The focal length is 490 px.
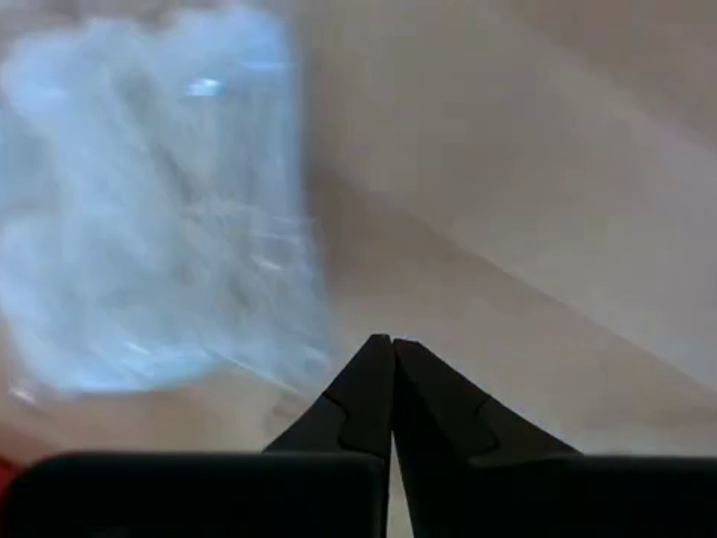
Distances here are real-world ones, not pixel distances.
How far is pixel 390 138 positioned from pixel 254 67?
32 mm

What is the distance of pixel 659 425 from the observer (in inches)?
5.44

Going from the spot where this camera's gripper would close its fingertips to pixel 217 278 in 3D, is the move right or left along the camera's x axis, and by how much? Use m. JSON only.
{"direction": "left", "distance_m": 0.045}

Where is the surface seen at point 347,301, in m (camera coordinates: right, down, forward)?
(-0.003, 0.008, 0.126)

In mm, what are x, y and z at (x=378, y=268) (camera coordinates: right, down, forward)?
(5, 0, 121)

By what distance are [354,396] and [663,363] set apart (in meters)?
0.098

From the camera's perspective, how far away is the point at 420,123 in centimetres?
10.3

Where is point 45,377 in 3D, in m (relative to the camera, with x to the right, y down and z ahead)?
(-0.098, 0.034, 0.149)

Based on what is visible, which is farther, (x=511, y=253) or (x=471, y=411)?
(x=511, y=253)

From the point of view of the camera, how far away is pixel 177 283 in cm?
12.7

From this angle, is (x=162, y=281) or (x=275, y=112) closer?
(x=275, y=112)

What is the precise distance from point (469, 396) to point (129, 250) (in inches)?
3.70

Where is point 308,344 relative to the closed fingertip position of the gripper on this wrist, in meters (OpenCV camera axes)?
(-0.022, 0.002, 0.025)

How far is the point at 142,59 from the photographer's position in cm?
10.0

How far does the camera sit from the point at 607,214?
109 millimetres

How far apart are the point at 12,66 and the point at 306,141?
2.59 inches

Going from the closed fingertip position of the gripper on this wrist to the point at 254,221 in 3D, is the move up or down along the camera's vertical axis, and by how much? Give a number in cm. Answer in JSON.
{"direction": "up", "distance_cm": 3.0}

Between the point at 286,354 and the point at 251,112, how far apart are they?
0.066 metres

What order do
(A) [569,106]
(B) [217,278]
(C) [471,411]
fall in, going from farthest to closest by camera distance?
(B) [217,278]
(A) [569,106]
(C) [471,411]

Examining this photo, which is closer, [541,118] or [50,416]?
[541,118]

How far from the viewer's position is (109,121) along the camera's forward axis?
0.352ft

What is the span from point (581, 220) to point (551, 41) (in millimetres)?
39

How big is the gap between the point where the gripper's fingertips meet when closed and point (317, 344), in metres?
0.031

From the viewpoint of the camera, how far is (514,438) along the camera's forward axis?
0.061m

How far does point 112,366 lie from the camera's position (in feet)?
0.473

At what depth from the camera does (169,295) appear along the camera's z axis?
0.425 ft

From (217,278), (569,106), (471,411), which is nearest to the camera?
(471,411)
